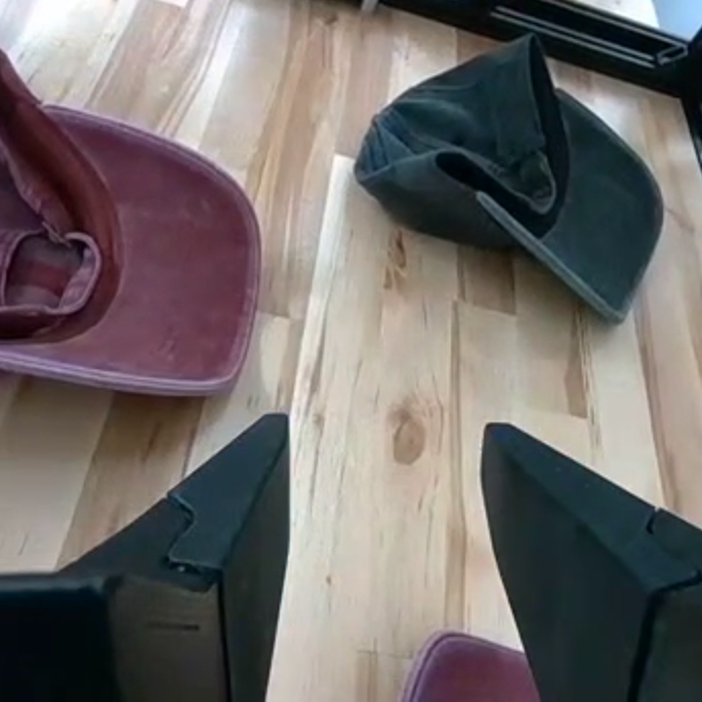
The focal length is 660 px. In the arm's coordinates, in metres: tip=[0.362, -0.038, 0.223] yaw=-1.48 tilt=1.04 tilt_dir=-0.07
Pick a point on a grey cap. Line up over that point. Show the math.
Grey cap: pixel (521, 152)
Spot straight below the gripper: (242, 695)
Error right in the image ≈ 0.163 m
Error up in the image ≈ 0.355 m
Image right, in the arm's axes = (cos(yaw), sin(yaw)) = (cos(-1.48), sin(-1.48)) = (0.091, -0.996)
Image up, in the arm's axes = (-sin(yaw), cos(yaw)) = (0.996, 0.091)
Move = error right · image right + error up · image up = 0.163 · (0.091, -0.996) + 0.355 · (0.996, 0.091) = (0.368, -0.130) m
New position = tip + move = (0.362, -0.038) + (0.368, -0.130) = (0.730, -0.168) m
Distance to move = √(0.368² + (-0.130)²) = 0.390 m
Lined up to begin with (within 0.02 m)? 0.390 ≥ 0.02, so no
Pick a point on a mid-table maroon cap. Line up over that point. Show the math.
Mid-table maroon cap: pixel (17, 233)
Spot straight below the gripper: (242, 695)
Error right in the image ≈ -0.140 m
Error up in the image ≈ 0.201 m
Image right, in the arm's axes = (cos(yaw), sin(yaw)) = (cos(-1.48), sin(-1.48)) = (0.091, -0.996)
Image up, in the arm's axes = (-sin(yaw), cos(yaw)) = (0.996, 0.091)
Move = error right · image right + error up · image up = -0.140 · (0.091, -0.996) + 0.201 · (0.996, 0.091) = (0.187, 0.158) m
New position = tip + move = (0.362, -0.038) + (0.187, 0.158) = (0.549, 0.120) m
Distance to move = √(0.187² + 0.158²) = 0.245 m
Lined up to begin with (within 0.02 m)? 0.245 ≥ 0.02, so no
